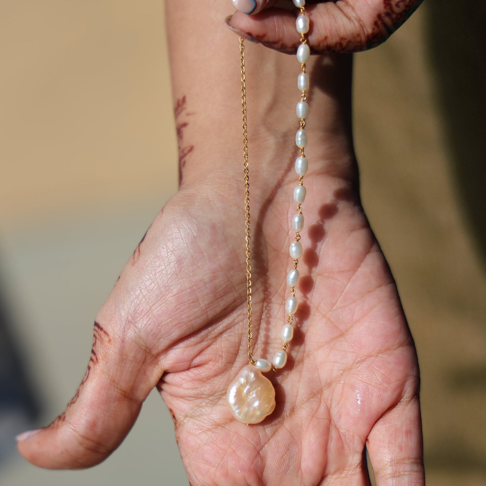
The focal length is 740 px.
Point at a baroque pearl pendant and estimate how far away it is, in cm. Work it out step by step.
Pixel: (251, 395)
Edge pixels: (249, 364), (252, 423)
Size in the image = √((252 − 249)² + (423 − 364)²) = 59 px
Physical size ≈ 1.8 cm
Depth = focal length × physical size ÷ size in the image = 740 × 1.8 ÷ 59 = 22.6 cm
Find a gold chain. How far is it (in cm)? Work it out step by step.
Pixel: (247, 202)
Edge pixels: (242, 39), (252, 362)
Size in the image = √((252 − 242)² + (362 − 39)²) = 323 px
Physical size ≈ 10.7 cm
Depth = focal length × physical size ÷ size in the image = 740 × 10.7 ÷ 323 = 24.5 cm
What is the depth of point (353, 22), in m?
0.218
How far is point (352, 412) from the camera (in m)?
0.229
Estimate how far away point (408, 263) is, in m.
0.365
